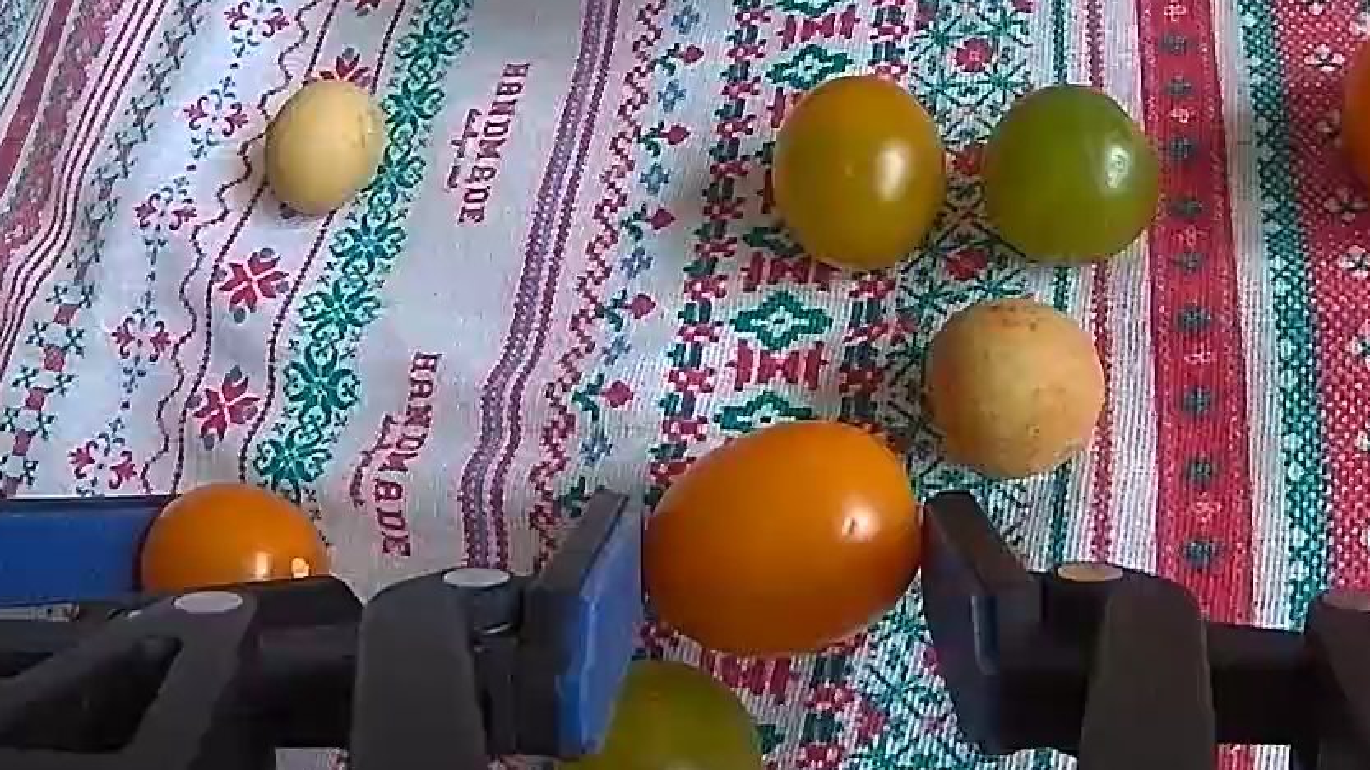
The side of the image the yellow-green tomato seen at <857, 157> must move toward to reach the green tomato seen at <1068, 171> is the right.
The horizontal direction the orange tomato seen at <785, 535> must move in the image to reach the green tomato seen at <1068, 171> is right.
